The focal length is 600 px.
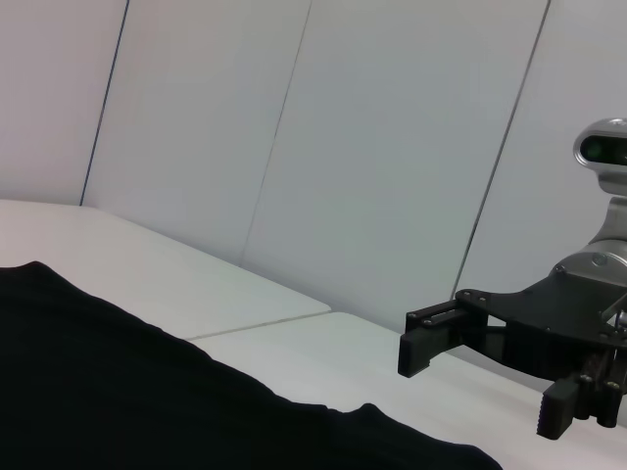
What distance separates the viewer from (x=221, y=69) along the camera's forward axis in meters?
1.134

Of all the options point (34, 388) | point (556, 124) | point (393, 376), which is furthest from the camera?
point (556, 124)

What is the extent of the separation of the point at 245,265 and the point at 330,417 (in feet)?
1.976

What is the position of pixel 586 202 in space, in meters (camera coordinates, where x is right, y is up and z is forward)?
(0.395, 0.052, 0.852)

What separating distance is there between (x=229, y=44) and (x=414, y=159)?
0.427 metres

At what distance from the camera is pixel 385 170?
99.2cm

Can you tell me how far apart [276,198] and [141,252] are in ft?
0.846

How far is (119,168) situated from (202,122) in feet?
0.707

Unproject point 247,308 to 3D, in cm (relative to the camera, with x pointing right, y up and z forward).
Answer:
(-8.4, -9.9, 84.1)

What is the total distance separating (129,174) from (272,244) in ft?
1.170

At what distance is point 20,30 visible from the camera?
103.8cm

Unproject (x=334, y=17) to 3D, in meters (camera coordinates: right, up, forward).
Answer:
(0.048, 0.382, 1.034)

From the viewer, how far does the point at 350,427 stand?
0.527 meters

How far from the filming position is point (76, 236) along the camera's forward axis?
0.951 meters

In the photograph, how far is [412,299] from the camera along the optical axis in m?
0.967

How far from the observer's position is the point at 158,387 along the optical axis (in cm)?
51.4

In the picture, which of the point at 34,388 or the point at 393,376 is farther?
the point at 393,376

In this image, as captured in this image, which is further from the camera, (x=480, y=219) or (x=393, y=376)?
(x=480, y=219)

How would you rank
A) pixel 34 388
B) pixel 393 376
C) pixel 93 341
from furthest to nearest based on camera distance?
pixel 393 376
pixel 93 341
pixel 34 388

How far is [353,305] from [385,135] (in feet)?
0.952

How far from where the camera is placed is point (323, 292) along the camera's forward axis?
103.9cm

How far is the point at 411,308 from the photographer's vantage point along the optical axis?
0.964 meters

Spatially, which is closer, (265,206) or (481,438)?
(481,438)
